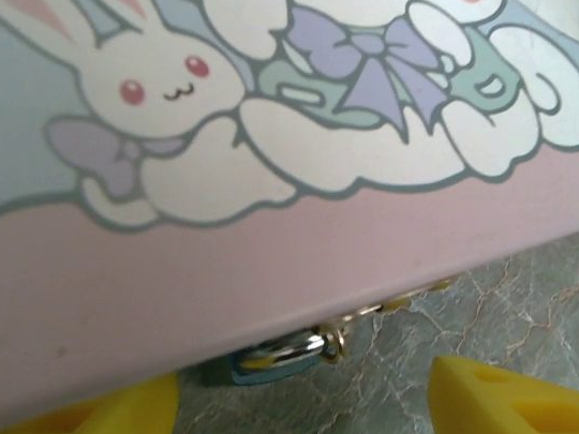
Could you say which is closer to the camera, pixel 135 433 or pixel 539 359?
pixel 135 433

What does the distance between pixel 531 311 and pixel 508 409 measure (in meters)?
0.10

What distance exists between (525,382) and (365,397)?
48 mm

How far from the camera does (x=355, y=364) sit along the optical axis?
4.56 inches

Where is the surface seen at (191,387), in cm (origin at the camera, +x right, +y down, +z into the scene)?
(-2.3, 4.0, 9.9)

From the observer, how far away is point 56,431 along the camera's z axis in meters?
0.07

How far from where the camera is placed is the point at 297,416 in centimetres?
10.6

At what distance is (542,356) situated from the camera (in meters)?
0.14

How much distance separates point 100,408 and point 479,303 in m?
0.12

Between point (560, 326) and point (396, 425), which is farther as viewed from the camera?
point (560, 326)

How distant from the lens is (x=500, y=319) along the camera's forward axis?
0.462 feet

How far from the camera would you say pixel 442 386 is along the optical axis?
8.6 centimetres

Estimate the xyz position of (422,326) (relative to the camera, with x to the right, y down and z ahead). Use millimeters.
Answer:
(41, 34, 128)

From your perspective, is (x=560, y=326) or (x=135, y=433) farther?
(x=560, y=326)

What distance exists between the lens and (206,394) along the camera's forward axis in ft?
0.33

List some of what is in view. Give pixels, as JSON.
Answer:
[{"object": "padlock", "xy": [272, 357]}, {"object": "cartoon-printed tin", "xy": [282, 154]}]

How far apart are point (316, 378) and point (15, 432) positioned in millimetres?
69

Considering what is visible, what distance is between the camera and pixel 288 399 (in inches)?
4.18
